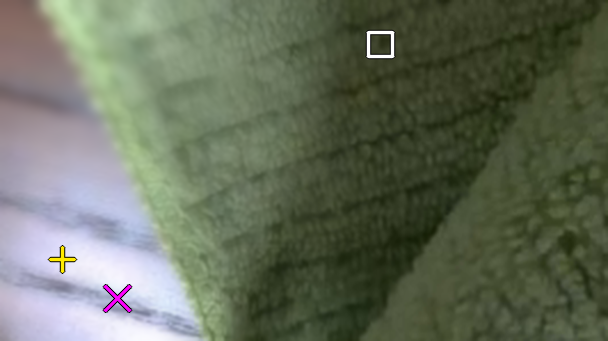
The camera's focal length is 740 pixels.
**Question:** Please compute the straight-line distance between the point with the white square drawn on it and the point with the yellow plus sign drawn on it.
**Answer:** About 5.5 centimetres.

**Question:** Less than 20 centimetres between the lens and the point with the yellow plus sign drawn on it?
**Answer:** Yes.

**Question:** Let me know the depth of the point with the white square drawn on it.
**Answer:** About 9.2 centimetres.

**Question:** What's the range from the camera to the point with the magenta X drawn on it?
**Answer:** About 11.1 centimetres.

